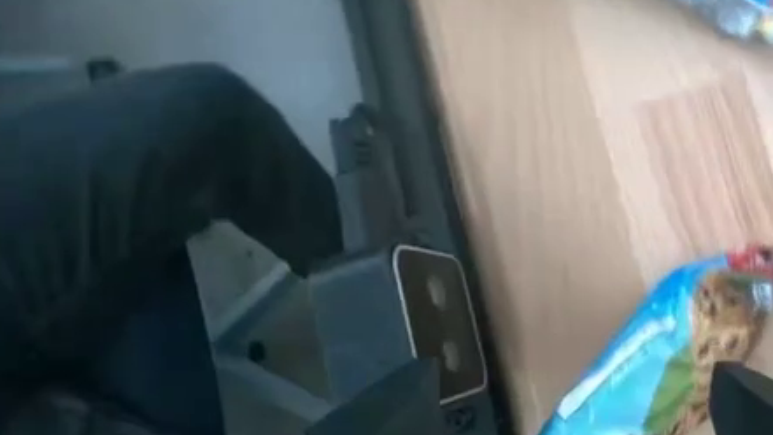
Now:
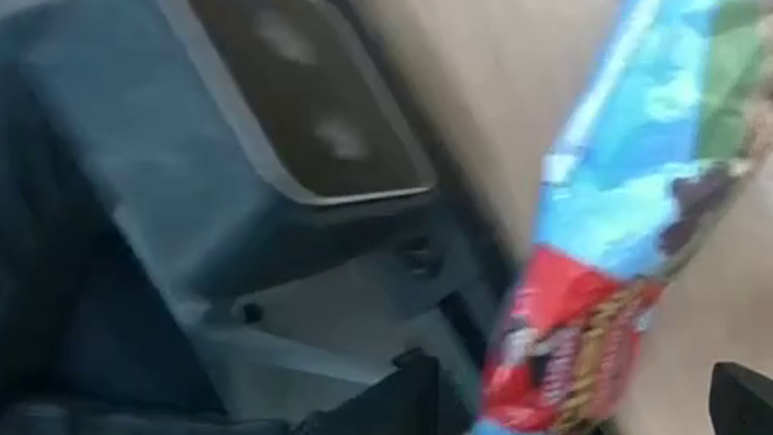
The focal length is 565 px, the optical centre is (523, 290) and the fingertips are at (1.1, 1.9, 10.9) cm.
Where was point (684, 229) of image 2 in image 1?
out of view
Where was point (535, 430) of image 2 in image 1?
out of view
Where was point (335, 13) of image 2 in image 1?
[463, 274]
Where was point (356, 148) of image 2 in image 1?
[454, 360]
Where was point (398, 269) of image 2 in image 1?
[445, 421]
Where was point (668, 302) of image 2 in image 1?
out of view
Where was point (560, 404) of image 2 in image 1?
out of view
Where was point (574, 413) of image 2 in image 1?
out of view
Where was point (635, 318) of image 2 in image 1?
out of view
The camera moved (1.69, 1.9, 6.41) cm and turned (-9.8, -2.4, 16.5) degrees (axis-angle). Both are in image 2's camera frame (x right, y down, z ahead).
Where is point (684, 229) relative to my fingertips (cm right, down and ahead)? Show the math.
Match in image 1: out of view, so can't triangulate
Depth ≈ 8.4 cm
Right of the camera = (x − centre x) × depth / focal length = (684 − 523) × 8.4 / 565 = 2.4 cm
Down from the camera = (y − centre y) × depth / focal length = (229 − 290) × 8.4 / 565 = -0.9 cm
Offset = (right, down, depth) − fingertips = (2.4, -0.9, 8.4) − (1.1, 1.9, 10.9) = (1.3, -2.8, -2.5) cm
Between the fingers? no
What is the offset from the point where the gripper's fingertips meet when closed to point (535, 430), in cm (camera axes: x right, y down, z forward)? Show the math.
Match in image 1: out of view, so can't triangulate
Depth ≈ 9.2 cm
Right of the camera = (x − centre x) × depth / focal length = (535 − 523) × 9.2 / 565 = 0.2 cm
Down from the camera = (y − centre y) × depth / focal length = (430 − 290) × 9.2 / 565 = 2.3 cm
Offset = (right, down, depth) − fingertips = (0.2, 2.3, 9.2) − (1.1, 1.9, 10.9) = (-0.9, 0.4, -1.7) cm
Between the fingers? yes
